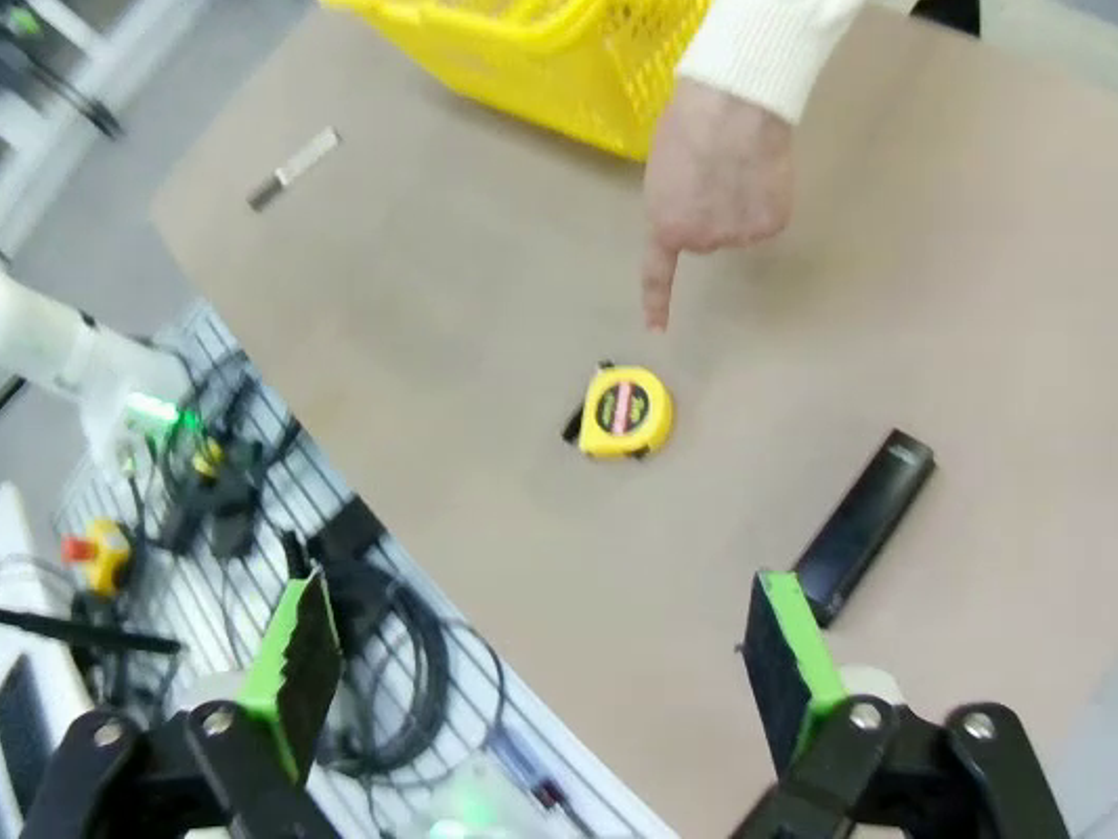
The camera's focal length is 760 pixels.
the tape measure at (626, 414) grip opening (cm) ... 6.4
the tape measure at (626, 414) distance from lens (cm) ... 49.7
